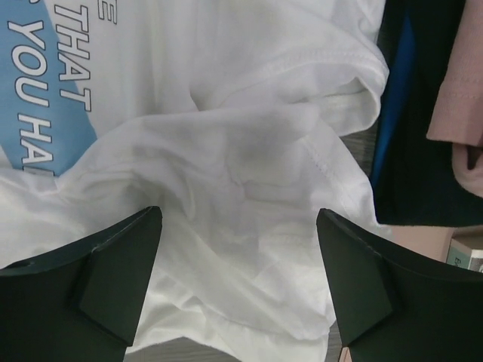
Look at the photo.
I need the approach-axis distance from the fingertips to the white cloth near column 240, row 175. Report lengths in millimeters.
18
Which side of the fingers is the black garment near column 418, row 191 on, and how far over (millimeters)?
right 99
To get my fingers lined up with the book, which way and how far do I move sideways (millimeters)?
right 163
